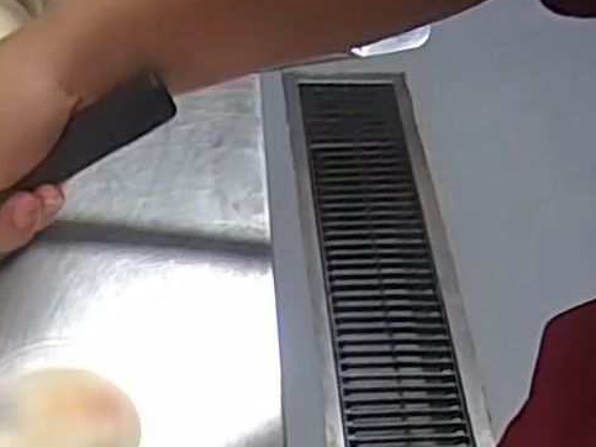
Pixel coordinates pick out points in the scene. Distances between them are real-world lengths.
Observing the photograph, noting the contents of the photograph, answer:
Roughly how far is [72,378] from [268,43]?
0.781ft

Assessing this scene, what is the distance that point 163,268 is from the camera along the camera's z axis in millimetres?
627

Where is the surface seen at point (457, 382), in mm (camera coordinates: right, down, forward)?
(291, 291, 1627)

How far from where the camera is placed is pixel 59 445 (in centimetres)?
50.0

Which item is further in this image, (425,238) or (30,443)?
(425,238)

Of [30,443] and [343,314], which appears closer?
[30,443]

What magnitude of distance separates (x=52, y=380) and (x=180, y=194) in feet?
0.66

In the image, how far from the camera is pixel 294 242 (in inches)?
66.23

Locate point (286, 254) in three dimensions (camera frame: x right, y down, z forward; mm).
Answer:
(-21, 60, 1672)

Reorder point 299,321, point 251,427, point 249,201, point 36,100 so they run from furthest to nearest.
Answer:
point 299,321
point 249,201
point 251,427
point 36,100

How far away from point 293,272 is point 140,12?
1312 mm

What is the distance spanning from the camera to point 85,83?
37.2 centimetres

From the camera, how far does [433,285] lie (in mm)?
1768

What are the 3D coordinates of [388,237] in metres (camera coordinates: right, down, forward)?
(0.184, 0.030, 1.823)

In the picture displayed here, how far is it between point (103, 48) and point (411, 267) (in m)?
1.46

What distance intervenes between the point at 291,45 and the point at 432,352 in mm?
1314

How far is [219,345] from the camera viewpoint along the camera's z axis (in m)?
0.60

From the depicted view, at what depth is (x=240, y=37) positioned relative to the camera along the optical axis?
40.4 cm

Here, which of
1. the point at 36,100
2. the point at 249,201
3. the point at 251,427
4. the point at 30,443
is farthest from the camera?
the point at 249,201

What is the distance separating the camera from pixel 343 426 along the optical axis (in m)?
1.52

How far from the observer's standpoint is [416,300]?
5.721 feet

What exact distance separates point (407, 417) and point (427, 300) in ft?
0.91

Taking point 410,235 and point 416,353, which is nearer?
point 416,353
